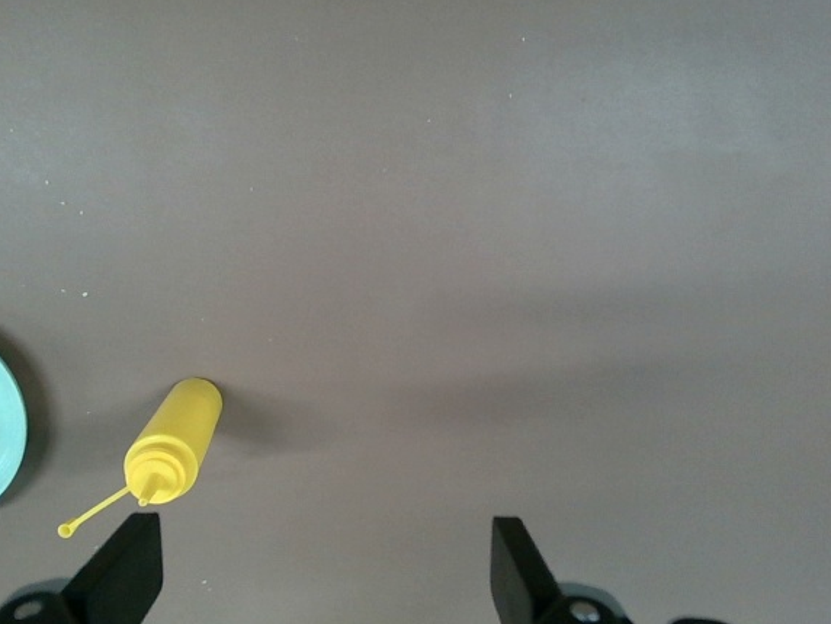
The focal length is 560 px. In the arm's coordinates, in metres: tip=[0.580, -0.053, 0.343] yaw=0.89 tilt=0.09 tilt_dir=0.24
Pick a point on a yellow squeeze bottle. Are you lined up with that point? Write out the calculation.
Yellow squeeze bottle: at (164, 458)
Where the gripper would land: (324, 324)
Error right in the image ≈ -0.105 m
Error up in the image ≈ -0.061 m
Image right, in the arm's axes = (cos(yaw), sin(yaw)) = (cos(0.89), sin(0.89)) = (0.629, 0.777)
Image up, in the arm's axes = (-sin(yaw), cos(yaw)) = (-0.777, 0.629)
Move = error right × image right + error up × image up = -0.105 × (0.629, 0.777) + (-0.061) × (-0.777, 0.629) = (-0.019, -0.120) m
Goal = tip + move = (0.580, -0.053) + (-0.019, -0.120) = (0.561, -0.173) m
Length of the move = √((-0.019)² + (-0.120)²) = 0.121 m
Lined up (within 0.02 m)? 0.121 ≥ 0.02, so no
